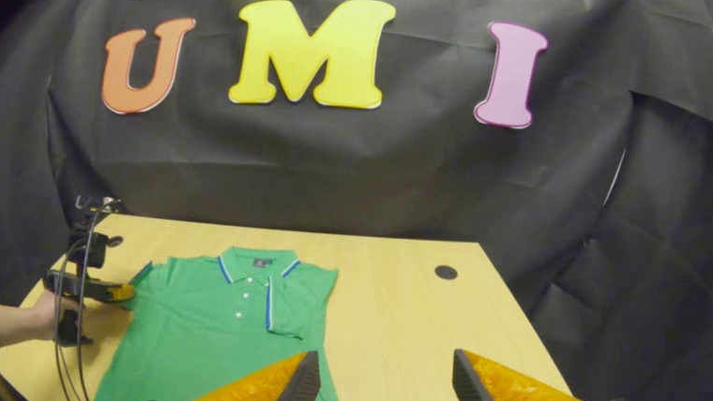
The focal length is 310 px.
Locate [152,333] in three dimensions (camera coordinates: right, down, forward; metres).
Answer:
(-0.359, 0.241, 0.376)

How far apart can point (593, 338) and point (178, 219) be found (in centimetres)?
131.4

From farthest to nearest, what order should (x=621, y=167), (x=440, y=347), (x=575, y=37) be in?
1. (x=621, y=167)
2. (x=575, y=37)
3. (x=440, y=347)

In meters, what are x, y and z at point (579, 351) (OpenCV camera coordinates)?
(0.710, 0.537, 0.642)

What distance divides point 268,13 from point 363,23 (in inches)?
8.85

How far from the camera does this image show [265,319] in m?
0.462

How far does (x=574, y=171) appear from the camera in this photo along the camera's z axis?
0.670 m

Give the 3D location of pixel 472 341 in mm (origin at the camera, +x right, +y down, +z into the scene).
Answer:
(199, 277, 439)

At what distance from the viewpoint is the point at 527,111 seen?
0.619 meters

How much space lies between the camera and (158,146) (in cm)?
66.2

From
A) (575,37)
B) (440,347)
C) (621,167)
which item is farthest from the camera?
(621,167)

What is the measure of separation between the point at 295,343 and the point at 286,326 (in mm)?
39

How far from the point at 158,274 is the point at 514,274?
984 millimetres

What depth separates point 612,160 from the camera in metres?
0.640

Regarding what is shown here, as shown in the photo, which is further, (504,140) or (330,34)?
(504,140)

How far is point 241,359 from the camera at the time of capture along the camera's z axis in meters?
0.374

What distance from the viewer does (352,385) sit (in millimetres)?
352

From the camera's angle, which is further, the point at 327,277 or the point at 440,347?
the point at 327,277

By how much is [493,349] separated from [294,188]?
58.8cm

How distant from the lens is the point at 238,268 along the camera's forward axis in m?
0.582

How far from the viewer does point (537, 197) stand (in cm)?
71.1

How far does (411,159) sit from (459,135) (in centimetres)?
13.2

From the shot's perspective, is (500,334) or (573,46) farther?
(573,46)
